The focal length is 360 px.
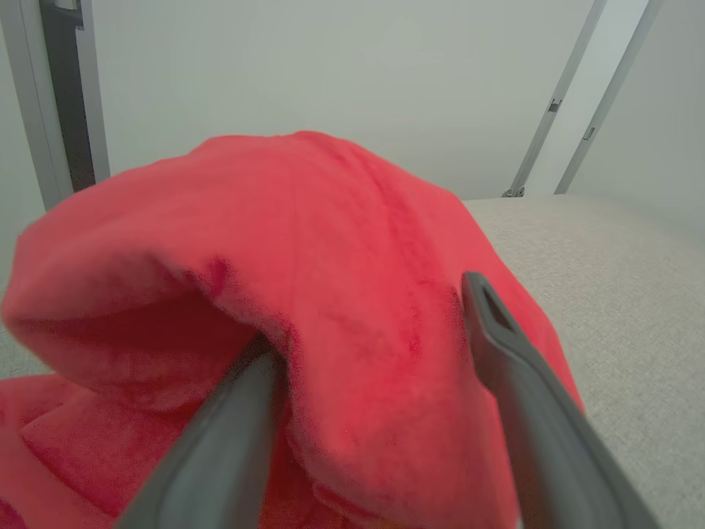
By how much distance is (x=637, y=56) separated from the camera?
0.684 m

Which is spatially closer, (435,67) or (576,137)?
(435,67)

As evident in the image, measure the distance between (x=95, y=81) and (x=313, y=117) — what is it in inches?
11.79

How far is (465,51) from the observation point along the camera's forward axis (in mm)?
712

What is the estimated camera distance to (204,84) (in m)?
0.510

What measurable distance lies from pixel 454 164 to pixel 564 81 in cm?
38.4

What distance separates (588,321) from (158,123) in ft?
1.853

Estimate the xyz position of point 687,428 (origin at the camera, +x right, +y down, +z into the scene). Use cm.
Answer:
(21.6, 10.7, 20.2)

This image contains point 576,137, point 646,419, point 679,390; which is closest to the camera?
point 646,419

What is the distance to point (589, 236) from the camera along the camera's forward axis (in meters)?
0.434

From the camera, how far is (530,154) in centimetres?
103.9

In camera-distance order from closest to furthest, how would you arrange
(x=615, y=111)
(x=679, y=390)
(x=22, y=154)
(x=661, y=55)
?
(x=679, y=390) < (x=22, y=154) < (x=661, y=55) < (x=615, y=111)

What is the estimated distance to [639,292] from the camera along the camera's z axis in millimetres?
334

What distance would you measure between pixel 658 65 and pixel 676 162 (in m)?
0.210

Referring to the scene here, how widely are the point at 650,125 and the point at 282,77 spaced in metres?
0.757

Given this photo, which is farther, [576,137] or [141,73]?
[576,137]

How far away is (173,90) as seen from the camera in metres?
0.495

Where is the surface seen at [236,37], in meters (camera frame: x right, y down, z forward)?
(-0.157, -0.306, 0.494)

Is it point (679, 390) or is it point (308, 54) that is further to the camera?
point (308, 54)

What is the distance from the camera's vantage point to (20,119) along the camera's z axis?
0.426m

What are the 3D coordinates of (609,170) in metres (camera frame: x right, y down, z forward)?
(0.602, -0.221, 0.768)

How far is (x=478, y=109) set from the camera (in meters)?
0.840
